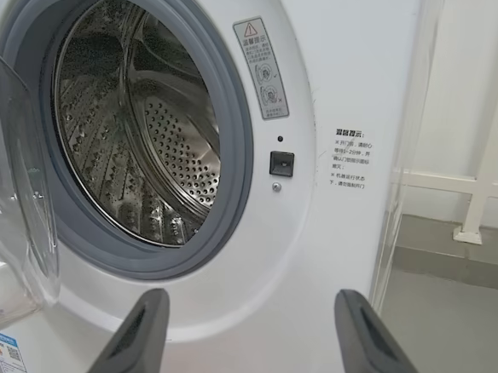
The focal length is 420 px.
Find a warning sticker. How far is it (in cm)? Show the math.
Location: (251, 35)
Endpoints: (247, 20), (278, 117)
Size in the image = sqrt((278 - 247)**2 + (117 - 20)**2) = 102 px
Real size ~ 8.0 cm
Distance = focal length * real size / size in the image = 420 * 8.0 / 102 = 32.9 cm
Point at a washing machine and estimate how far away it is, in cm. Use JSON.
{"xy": [81, 130], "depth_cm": 60.0}
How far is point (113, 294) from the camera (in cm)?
53.2
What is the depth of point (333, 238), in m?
0.356
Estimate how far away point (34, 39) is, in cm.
44.0
